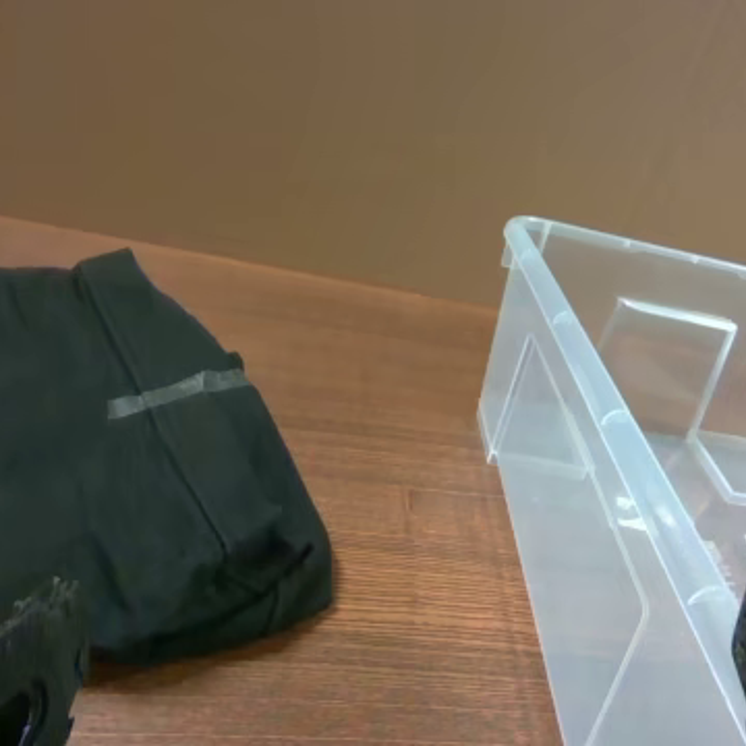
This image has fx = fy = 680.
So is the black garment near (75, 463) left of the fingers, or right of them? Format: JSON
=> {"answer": "left"}
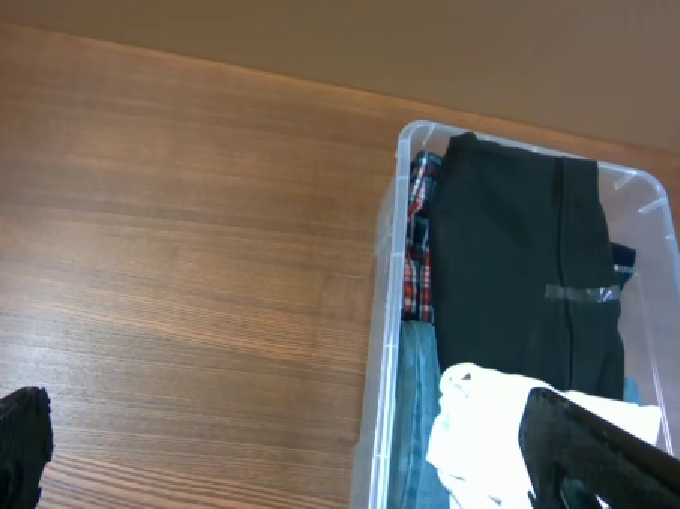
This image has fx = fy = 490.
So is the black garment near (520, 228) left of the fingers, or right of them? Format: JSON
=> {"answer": "right"}
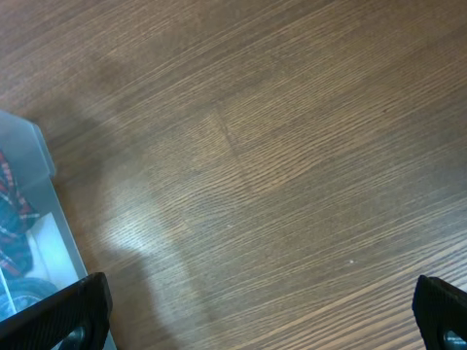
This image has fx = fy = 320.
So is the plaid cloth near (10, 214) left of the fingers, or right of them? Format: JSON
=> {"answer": "left"}
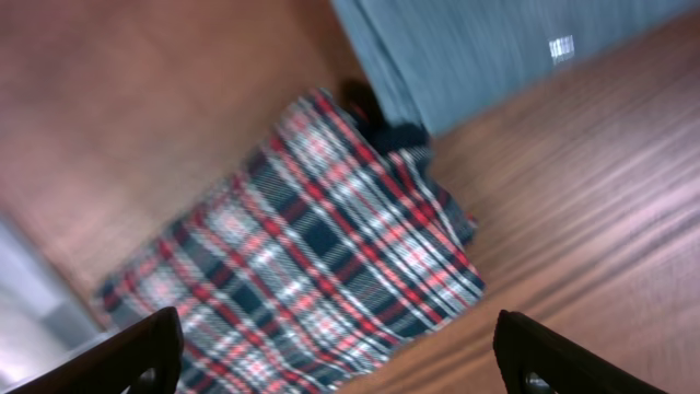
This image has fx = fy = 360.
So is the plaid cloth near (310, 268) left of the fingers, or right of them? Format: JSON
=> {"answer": "left"}
